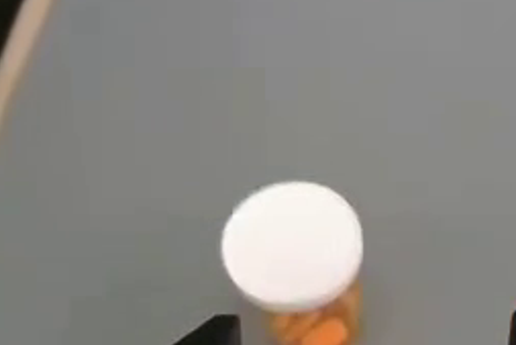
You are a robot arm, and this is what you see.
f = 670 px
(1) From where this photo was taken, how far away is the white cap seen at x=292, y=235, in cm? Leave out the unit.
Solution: 23.2
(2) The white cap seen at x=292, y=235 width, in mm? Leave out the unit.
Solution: 48
